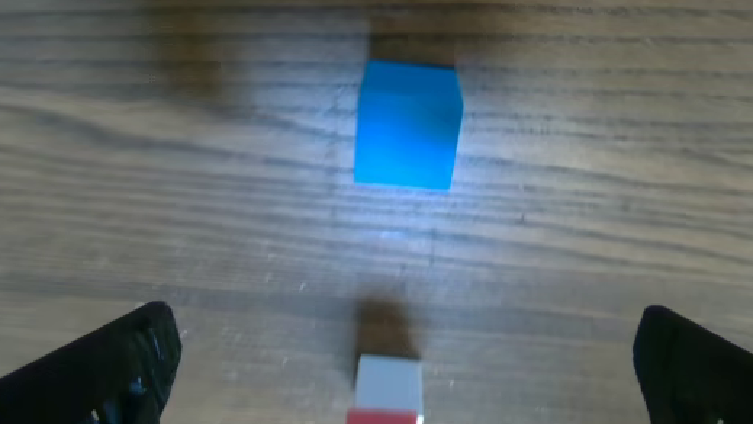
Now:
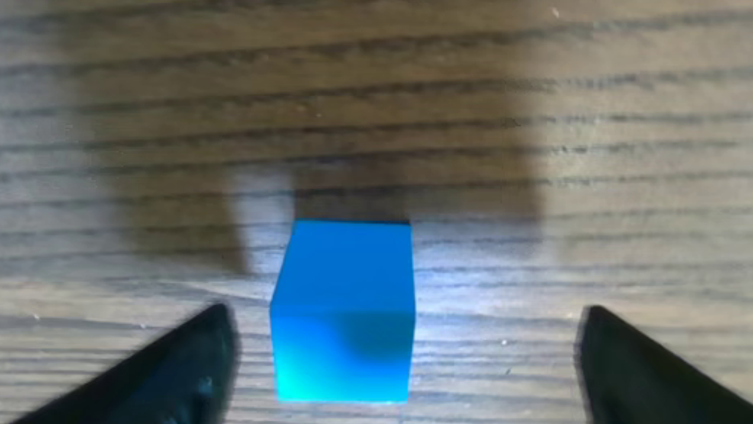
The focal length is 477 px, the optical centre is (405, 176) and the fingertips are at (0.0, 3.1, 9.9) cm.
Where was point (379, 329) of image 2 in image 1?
[435, 116]
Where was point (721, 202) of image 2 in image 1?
[697, 66]
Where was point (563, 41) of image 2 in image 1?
out of view
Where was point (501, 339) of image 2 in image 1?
[519, 184]
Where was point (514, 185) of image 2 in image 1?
[537, 39]
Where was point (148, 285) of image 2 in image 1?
[249, 115]
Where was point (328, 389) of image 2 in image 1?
[394, 172]
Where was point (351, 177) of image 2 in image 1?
[414, 25]
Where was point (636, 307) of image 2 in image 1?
[627, 161]
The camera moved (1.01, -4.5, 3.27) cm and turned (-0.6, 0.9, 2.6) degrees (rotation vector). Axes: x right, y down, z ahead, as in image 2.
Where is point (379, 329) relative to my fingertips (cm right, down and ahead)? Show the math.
In image 1: (435, 116)
Lens distortion: small
Corrected for the turn = (435, 116) rotated by (0.6, -0.9, -2.6) degrees = (425, 110)
Disparity in y = 110 - 329 = -219 px
Pixels from centre = 110 - 176 = -66 px
Depth = (focal length · move down - pixels from centre · move ahead) / disparity = (477 · (-4.5) - (-66) · 3.27) / (-219) = (-2146.5 - (-215.82)) / (-219) = -1930.68 / (-219) = 8.8 cm
Right of the camera = (x - centre x) · depth / focal length = (379 - 405) · 8.8 / 477 = -0.5 cm
Down from the camera = (y - centre y) · depth / focal length = (329 - 176) · 8.8 / 477 = 2.8 cm
From the fingertips = (right, down, depth) - fingertips = (-0.5, 2.8, 8.8) - (0.0, 3.1, 9.9) = (-0.5, -0.3, -1.1) cm
Would the fingertips close on that exact spot? yes
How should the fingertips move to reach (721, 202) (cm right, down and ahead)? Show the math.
In image 1: (697, 66)
Lens distortion: small
Corrected for the turn = (697, 66) rotated by (0.6, -0.9, -2.6) degrees = (682, 49)
Disparity in y = 49 - 202 = -153 px
Pixels from centre = 49 - 176 = -127 px
Depth = (focal length · move down - pixels from centre · move ahead) / disparity = (477 · (-4.5) - (-127) · 3.27) / (-153) = (-2146.5 - (-415.29)) / (-153) = -1731.21 / (-153) = 11.3 cm
Right of the camera = (x - centre x) · depth / focal length = (721 - 405) · 11.3 / 477 = 7.5 cm
Down from the camera = (y - centre y) · depth / focal length = (202 - 176) · 11.3 / 477 = 0.6 cm
From the fingertips = (right, down, depth) - fingertips = (7.5, 0.6, 11.3) - (0.0, 3.1, 9.9) = (7.5, -2.5, 1.4) cm
Would the fingertips close on that exact spot? no
